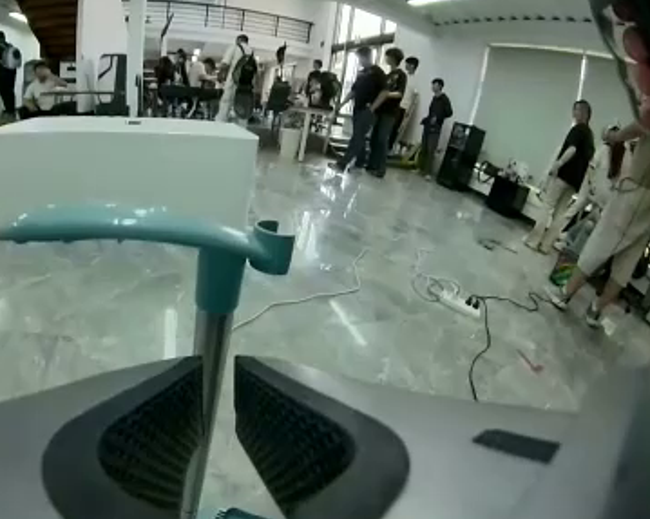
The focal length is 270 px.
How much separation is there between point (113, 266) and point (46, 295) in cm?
33.1

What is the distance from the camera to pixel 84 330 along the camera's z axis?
69.3 centimetres

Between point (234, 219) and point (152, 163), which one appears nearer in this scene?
point (152, 163)

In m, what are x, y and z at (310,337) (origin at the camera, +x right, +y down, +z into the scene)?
(-0.047, 0.298, 1.064)

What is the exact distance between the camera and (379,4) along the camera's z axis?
3736mm

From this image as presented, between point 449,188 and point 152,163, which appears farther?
point 449,188

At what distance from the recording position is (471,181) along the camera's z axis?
4.74 m

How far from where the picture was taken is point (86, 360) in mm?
617

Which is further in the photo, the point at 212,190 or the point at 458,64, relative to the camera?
the point at 458,64

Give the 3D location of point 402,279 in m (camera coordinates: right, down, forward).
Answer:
(0.448, 0.116, 1.652)

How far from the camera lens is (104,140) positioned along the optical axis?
35.22 inches

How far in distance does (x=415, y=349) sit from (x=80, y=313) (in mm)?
1323

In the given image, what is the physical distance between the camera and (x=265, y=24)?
5.04 metres

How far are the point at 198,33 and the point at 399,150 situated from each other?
541.9 centimetres

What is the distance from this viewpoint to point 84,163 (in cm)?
90.1

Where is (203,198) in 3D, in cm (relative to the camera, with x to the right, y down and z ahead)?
(-62.0, -32.1, 130.5)

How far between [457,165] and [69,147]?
5.06m

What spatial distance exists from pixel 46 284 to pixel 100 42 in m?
4.91

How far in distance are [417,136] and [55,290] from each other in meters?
6.21

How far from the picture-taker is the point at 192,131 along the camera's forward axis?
1176 mm

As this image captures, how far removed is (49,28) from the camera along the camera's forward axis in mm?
2156
